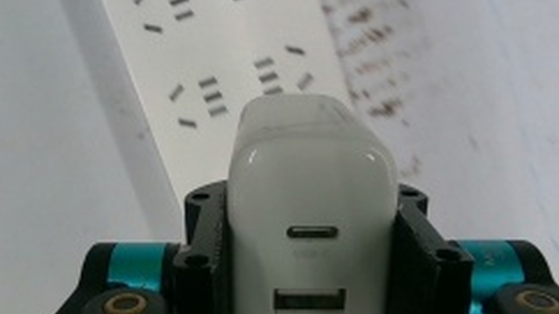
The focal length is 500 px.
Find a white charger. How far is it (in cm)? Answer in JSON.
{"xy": [310, 255], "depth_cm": 9.1}
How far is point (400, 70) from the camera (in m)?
0.241
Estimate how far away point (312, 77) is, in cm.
21.3
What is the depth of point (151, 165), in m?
0.250
